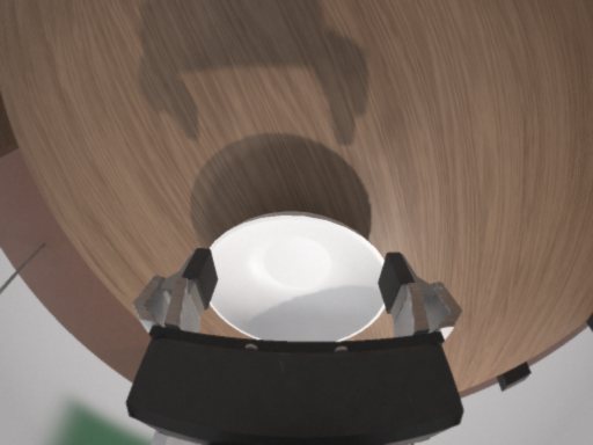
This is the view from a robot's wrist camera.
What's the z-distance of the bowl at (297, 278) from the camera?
Its depth is about 25.1 cm.
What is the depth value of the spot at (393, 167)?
Its depth is about 18.6 cm.
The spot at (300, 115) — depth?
It's 17.1 cm away.
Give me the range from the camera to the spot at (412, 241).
It's 22.3 cm away.
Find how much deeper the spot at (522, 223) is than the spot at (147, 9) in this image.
The spot at (522, 223) sits 7.9 cm further back.
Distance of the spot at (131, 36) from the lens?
It's roughly 13.3 cm from the lens.
